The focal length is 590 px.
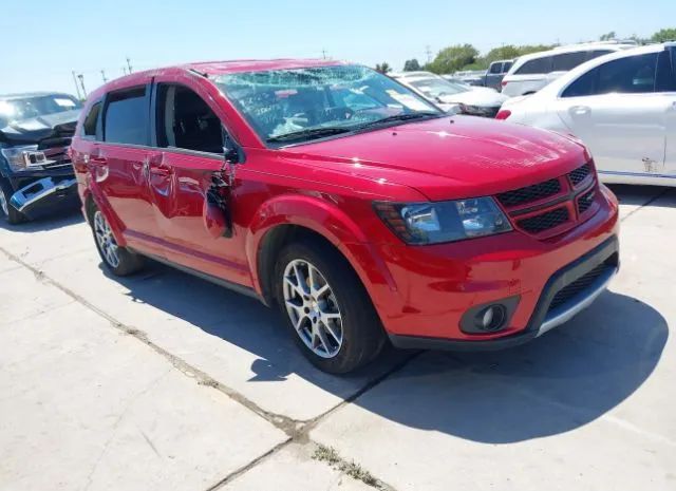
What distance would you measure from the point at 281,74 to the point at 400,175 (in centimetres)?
167

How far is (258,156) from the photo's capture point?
337 centimetres

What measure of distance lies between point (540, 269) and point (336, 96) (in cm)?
192

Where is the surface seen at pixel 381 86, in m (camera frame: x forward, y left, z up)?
(4.41, -0.33, 1.19)

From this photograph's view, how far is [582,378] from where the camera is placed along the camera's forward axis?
9.92 feet

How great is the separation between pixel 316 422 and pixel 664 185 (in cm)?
454

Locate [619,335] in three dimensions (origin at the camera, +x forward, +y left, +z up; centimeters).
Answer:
(339, -161, -52)

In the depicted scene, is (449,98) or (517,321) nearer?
(517,321)

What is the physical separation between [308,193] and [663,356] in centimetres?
206

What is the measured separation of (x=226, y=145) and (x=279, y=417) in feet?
5.31

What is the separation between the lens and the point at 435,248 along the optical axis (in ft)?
8.75

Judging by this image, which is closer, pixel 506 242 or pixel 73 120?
pixel 506 242

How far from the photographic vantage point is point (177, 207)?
4062 millimetres

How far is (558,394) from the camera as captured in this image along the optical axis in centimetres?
292

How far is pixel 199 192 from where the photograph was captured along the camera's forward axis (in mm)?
3803

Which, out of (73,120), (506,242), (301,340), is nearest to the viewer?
(506,242)

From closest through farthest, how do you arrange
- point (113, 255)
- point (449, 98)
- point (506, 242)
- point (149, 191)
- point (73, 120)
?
point (506, 242) → point (149, 191) → point (113, 255) → point (73, 120) → point (449, 98)

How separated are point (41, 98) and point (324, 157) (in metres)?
9.02

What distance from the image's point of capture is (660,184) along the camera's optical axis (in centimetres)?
573

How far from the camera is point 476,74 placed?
38.0 metres

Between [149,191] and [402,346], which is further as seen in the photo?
[149,191]

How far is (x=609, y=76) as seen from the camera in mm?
6059

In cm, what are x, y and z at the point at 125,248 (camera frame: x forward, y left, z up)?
(527, 190, -3)
